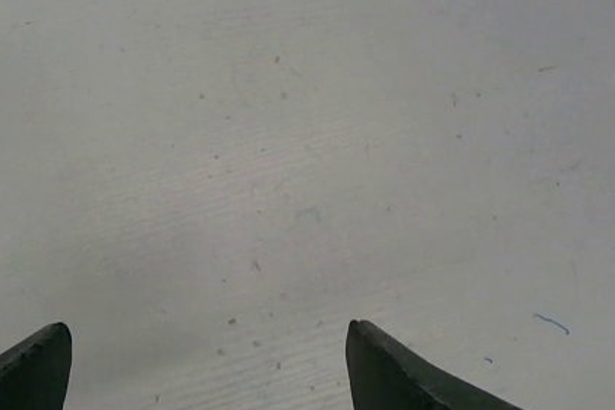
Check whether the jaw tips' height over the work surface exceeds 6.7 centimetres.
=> Yes.
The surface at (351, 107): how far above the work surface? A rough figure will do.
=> About 0 centimetres.
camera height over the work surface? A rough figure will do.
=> About 27 centimetres.
